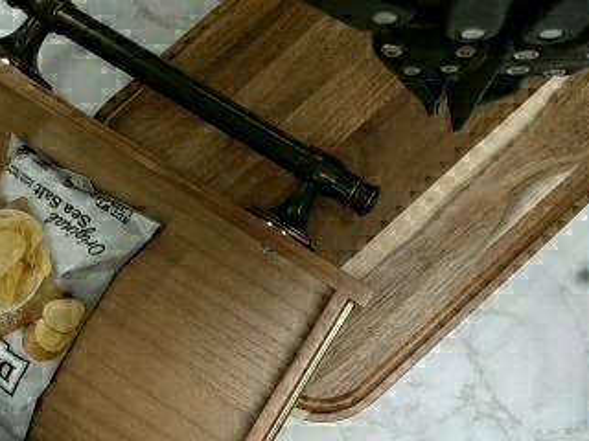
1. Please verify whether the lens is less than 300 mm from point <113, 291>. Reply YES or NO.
NO
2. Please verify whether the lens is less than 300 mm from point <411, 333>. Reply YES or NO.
NO
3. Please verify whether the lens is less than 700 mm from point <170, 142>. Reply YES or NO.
YES
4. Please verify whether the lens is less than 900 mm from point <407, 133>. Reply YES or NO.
YES
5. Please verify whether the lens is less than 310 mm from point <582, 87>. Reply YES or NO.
NO
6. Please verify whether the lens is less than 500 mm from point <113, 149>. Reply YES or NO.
YES
